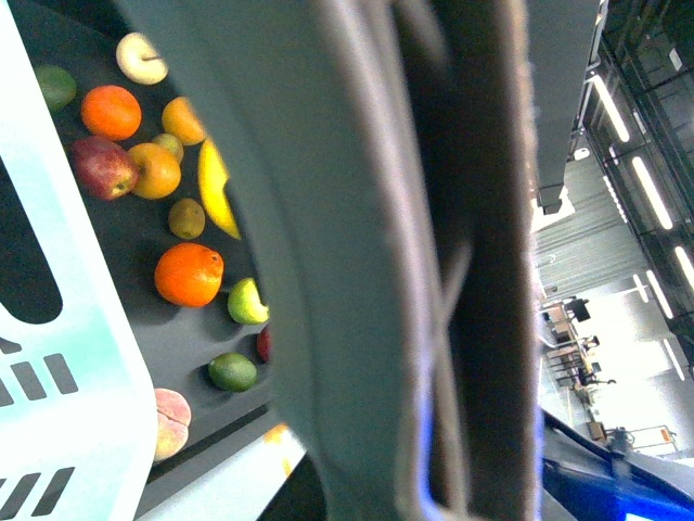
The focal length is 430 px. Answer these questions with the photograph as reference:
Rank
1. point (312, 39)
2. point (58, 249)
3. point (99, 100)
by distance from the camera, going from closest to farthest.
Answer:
1. point (312, 39)
2. point (58, 249)
3. point (99, 100)

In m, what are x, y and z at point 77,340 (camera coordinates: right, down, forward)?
(-0.124, 0.035, 0.197)

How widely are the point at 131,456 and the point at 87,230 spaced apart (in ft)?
0.340

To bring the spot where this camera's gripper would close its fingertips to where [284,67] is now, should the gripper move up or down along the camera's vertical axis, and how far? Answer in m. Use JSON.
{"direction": "up", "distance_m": 0.041}

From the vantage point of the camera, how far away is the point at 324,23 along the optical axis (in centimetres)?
4.1

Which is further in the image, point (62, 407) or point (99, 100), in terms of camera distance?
point (99, 100)

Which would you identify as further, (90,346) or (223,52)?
(90,346)

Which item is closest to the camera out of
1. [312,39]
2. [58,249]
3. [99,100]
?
[312,39]

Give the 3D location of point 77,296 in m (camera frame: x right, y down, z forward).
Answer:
(-0.120, 0.014, 0.192)

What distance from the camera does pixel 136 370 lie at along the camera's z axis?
0.202 metres

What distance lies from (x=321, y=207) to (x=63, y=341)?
0.202 m

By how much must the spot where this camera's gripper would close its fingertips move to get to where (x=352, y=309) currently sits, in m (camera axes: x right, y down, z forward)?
(-0.008, -0.016, -0.051)

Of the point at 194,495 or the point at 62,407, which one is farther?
the point at 62,407

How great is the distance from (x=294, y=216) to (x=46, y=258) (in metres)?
0.185

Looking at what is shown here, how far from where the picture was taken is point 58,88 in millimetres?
550

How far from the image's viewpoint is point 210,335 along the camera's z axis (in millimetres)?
666

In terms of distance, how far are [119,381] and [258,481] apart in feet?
0.559

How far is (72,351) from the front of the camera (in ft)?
0.651

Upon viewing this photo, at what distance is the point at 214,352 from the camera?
659 millimetres

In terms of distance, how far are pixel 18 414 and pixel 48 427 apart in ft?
0.053

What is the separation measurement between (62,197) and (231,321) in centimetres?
55.3

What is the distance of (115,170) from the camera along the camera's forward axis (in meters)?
0.551

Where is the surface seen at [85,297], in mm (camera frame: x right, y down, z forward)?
(-117, 15, 192)

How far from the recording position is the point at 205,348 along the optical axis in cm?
64.7

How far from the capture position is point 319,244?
0.161ft

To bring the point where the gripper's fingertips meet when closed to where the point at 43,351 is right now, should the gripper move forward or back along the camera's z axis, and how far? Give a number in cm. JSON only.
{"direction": "forward", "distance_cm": 9.8}

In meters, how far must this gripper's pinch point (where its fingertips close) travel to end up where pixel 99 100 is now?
0.647
